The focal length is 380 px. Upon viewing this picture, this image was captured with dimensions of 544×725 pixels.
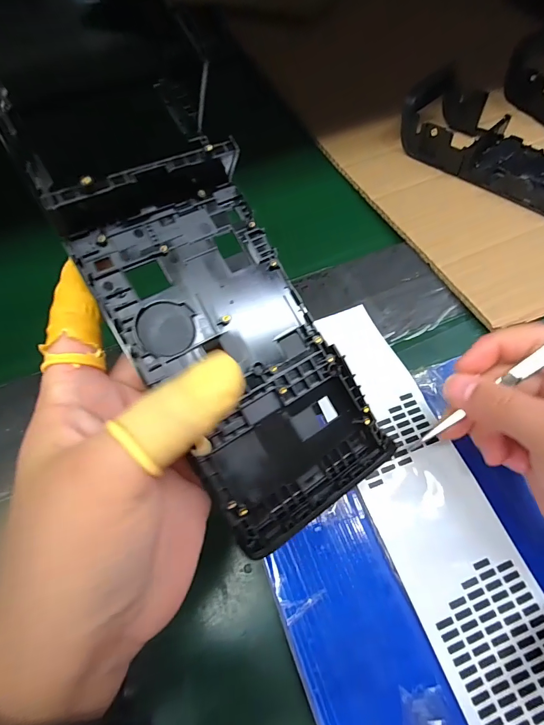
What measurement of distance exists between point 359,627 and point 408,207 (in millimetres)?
313

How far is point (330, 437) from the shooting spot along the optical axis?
15.7 centimetres

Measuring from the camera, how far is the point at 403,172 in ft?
1.157

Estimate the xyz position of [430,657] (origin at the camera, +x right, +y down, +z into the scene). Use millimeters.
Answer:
(77, 143, 182)

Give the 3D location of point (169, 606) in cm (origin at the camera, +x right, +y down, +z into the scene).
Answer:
(-3.4, 8.1, 12.5)

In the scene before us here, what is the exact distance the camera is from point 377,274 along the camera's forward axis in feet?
0.982

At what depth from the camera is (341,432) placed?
159 mm

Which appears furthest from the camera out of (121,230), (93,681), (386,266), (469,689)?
(386,266)

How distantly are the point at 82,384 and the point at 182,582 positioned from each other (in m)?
0.077

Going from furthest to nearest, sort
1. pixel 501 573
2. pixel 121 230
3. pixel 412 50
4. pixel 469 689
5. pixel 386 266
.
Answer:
pixel 412 50 > pixel 386 266 > pixel 501 573 > pixel 469 689 > pixel 121 230

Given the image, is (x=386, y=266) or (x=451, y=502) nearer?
(x=451, y=502)

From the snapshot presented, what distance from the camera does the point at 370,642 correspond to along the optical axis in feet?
0.616

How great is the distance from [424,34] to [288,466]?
70.5 cm

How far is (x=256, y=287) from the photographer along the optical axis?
6.36 inches

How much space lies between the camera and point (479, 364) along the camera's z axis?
187 mm

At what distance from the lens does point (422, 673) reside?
0.594ft

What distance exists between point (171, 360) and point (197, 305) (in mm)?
25

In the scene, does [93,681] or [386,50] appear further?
[386,50]

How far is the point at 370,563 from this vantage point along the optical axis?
0.202 m

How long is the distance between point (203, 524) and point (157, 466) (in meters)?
0.052

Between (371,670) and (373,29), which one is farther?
(373,29)

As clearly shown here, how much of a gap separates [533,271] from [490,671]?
26.5 cm

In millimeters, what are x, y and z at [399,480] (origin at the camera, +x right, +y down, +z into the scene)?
(74, 69, 218)
